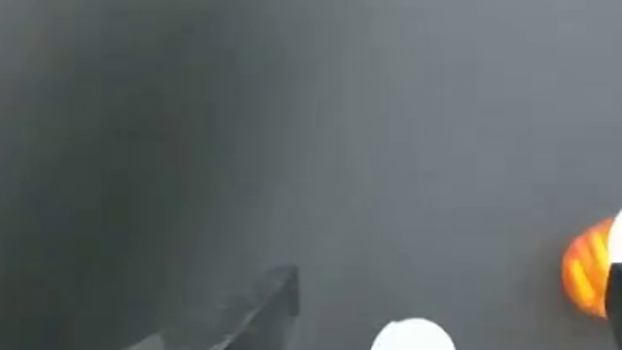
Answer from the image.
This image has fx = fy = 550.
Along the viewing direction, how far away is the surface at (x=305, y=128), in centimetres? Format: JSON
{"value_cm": 25.4}
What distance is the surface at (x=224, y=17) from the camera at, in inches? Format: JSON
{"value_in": 10.8}
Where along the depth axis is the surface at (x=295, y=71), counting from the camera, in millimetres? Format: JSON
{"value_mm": 263}
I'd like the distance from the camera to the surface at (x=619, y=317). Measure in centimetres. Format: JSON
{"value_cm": 9.2}
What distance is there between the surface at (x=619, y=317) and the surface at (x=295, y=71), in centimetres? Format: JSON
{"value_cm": 19.7}
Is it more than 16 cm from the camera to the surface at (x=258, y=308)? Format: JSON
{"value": false}
